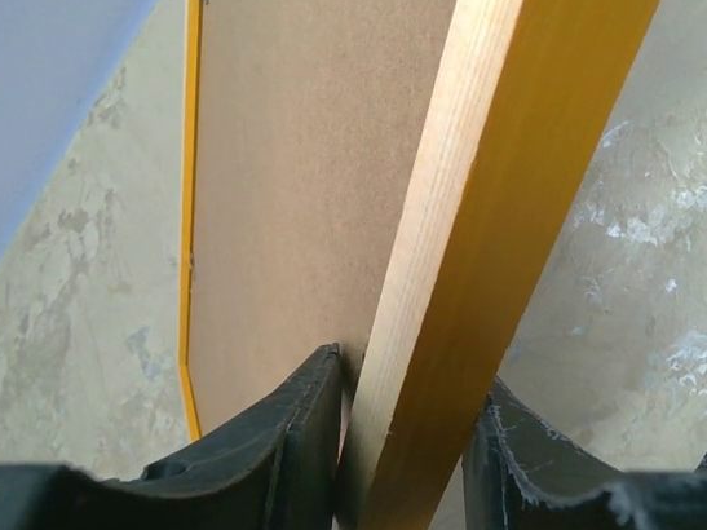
Query: Quick one: depth of pixel x=548, y=438?
Result: Approx. 8.4 cm
Query: Quick one: depth of pixel x=495, y=0?
Result: Approx. 6.8 cm
Query: Quick one: depth of pixel x=337, y=317?
Result: Approx. 15.3 cm
Query: Quick one: depth of pixel x=163, y=131?
Result: Approx. 61.5 cm
Query: Quick one: depth of pixel x=175, y=157?
Result: Approx. 59.9 cm
Query: Quick one: depth of pixel x=12, y=155?
Result: Approx. 67.0 cm
Query: What distance is there between pixel x=12, y=155 and pixel x=503, y=0?
Result: Approx. 72.4 cm
Query: Give me the range from the camera to pixel x=503, y=0.
Result: Approx. 6.7 cm
